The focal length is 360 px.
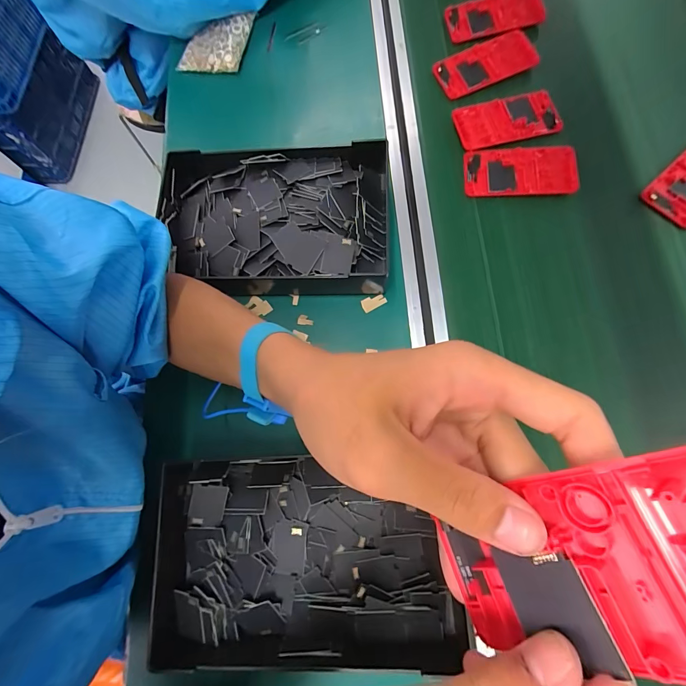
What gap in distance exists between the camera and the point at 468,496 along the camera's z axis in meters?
0.132

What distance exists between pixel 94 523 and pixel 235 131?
62.7 centimetres

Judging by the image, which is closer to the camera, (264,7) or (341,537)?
(341,537)

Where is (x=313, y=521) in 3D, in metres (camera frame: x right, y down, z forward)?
(-0.028, 0.165, 0.329)

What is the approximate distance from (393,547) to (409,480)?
0.232 metres

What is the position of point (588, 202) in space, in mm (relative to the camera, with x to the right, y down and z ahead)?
(279, -160, 413)

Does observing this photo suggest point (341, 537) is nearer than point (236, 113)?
Yes

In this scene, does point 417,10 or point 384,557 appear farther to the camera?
point 417,10

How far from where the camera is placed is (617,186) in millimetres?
418

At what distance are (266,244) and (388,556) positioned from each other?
1.052 ft

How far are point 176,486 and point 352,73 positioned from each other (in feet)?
2.113

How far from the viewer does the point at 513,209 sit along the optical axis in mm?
416

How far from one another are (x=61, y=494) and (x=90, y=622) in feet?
0.293

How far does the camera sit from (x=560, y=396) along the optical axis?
137 millimetres

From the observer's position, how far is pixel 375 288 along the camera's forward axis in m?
0.400

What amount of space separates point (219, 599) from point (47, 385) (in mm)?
235

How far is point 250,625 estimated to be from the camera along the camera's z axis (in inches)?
12.40

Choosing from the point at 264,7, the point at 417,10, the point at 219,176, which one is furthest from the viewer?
the point at 417,10

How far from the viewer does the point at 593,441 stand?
13.2 cm

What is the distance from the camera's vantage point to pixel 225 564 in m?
0.323

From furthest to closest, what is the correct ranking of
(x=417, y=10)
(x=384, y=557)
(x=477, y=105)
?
(x=417, y=10) → (x=477, y=105) → (x=384, y=557)

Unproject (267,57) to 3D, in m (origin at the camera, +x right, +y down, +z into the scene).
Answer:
(-0.113, -0.427, 0.524)

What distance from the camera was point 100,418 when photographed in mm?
258
